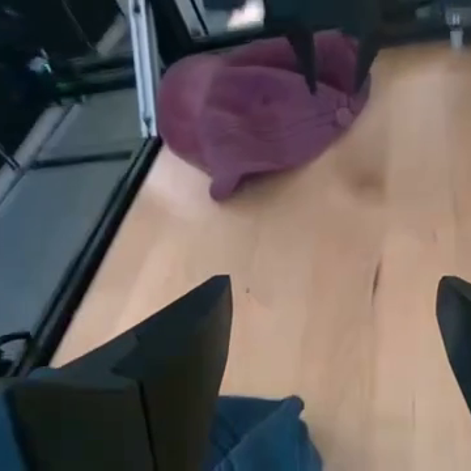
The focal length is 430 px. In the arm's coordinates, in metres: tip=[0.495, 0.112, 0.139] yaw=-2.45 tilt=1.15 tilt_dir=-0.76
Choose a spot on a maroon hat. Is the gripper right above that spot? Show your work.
Maroon hat: pixel (246, 124)
Where the gripper would land: below the image
Error right in the image ≈ -0.075 m
Error up in the image ≈ 0.265 m
Image right, in the arm's axes = (cos(yaw), sin(yaw)) = (cos(-2.45), sin(-2.45)) = (-0.770, -0.638)
Image up, in the arm's axes = (-sin(yaw), cos(yaw)) = (0.638, -0.770)
Move = error right × image right + error up × image up = -0.075 × (-0.770, -0.638) + 0.265 × (0.638, -0.770) = (0.227, -0.156) m
Target = tip + move = (0.495, 0.112) + (0.227, -0.156) = (0.722, -0.044) m
Distance to move = √(0.227² + (-0.156)²) = 0.275 m
Lined up (within 0.02 m)? 0.275 ≥ 0.02, so no
